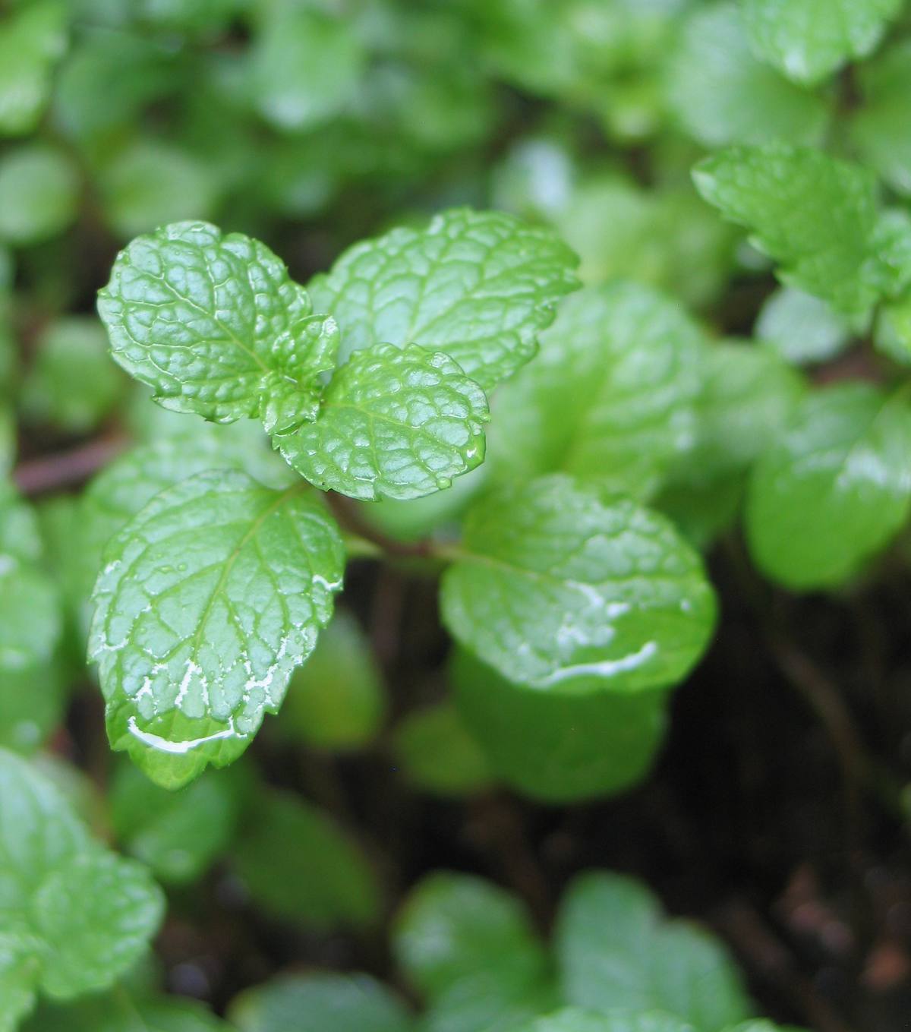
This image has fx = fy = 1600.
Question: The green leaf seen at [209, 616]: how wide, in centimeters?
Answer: A grasp on the green leaf seen at [209, 616] requires a jaw opening of about 2.5 centimeters.

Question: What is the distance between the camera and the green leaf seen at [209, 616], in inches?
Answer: The green leaf seen at [209, 616] is at a depth of 7.3 inches.

